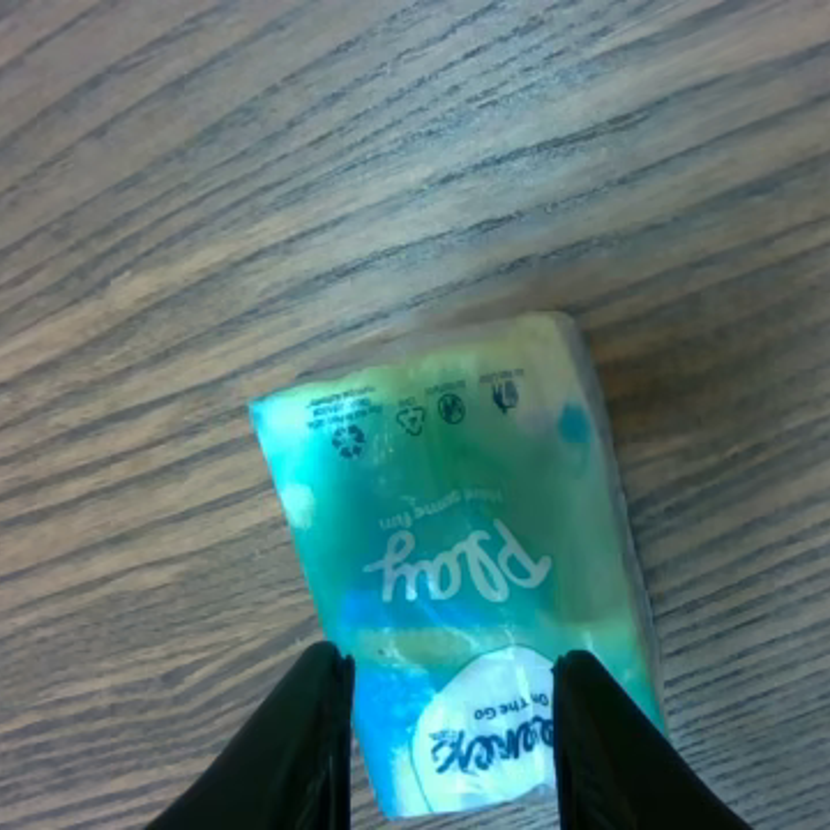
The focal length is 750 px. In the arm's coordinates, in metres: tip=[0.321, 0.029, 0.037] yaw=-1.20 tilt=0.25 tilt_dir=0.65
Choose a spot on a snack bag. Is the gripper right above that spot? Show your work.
Snack bag: pixel (436, 450)
Where the gripper would land: (472, 677)
Error right in the image ≈ -0.005 m
Error up in the image ≈ 0.029 m
Image right, in the arm's axes = (cos(yaw), sin(yaw)) = (cos(-1.20), sin(-1.20)) = (0.362, -0.932)
Image up, in the arm's axes = (-sin(yaw), cos(yaw)) = (0.932, 0.362)
Move = error right × image right + error up × image up = -0.005 × (0.362, -0.932) + 0.029 × (0.932, 0.362) = (0.025, 0.015) m
Goal = tip + move = (0.321, 0.029) + (0.025, 0.015) = (0.346, 0.044) m
Distance to move = √(0.025² + 0.015²) = 0.029 m
Lined up (within 0.02 m)? 0.029 ≥ 0.02, so no
